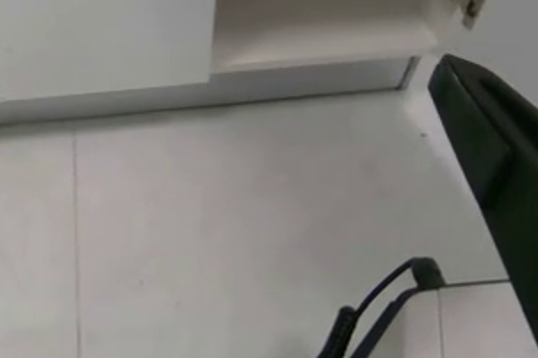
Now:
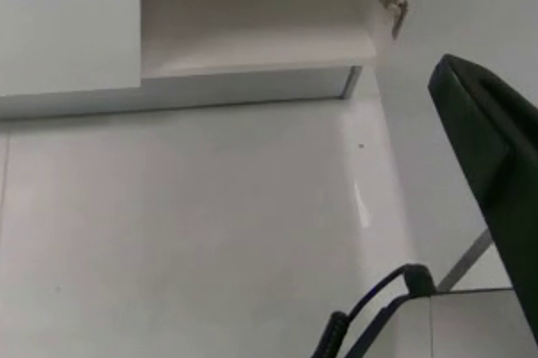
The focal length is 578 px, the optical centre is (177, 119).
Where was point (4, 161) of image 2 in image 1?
[72, 159]
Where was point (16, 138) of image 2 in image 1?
[84, 135]
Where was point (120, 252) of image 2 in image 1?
[197, 245]
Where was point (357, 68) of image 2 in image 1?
[415, 59]
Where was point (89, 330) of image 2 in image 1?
[176, 322]
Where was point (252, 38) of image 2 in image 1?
[314, 31]
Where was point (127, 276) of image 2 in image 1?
[207, 269]
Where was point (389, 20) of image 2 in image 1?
[454, 10]
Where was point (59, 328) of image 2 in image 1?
[146, 321]
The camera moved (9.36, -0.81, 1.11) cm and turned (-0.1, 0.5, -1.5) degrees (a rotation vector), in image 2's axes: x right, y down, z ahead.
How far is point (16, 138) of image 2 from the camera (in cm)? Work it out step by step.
In image 1: (84, 135)
Lens distortion: small
Without the rotation = (84, 135) rotated by (0.1, -0.5, 1.5) degrees = (78, 132)
Parallax in x = 78 - 16 = 62 px
Pixels from centre = 78 - 177 = -99 px
Depth = (focal length × move right - pixels from centre × move ahead) / parallax = (578 × 9.36 - (-99) × 1.11) / 62 = (5410.08 - (-109.89)) / 62 = 5519.97 / 62 = 89.0 cm
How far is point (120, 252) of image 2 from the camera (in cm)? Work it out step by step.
In image 1: (197, 245)
Lens distortion: small
Without the rotation = (197, 245) rotated by (0.1, -0.5, 1.5) degrees = (189, 244)
Parallax in x = 189 - 120 = 69 px
Pixels from centre = 189 - 177 = 12 px
Depth = (focal length × move right - pixels from centre × move ahead) / parallax = (578 × 9.36 - 12 × 1.11) / 69 = (5410.08 - 13.32) / 69 = 5396.76 / 69 = 78.2 cm
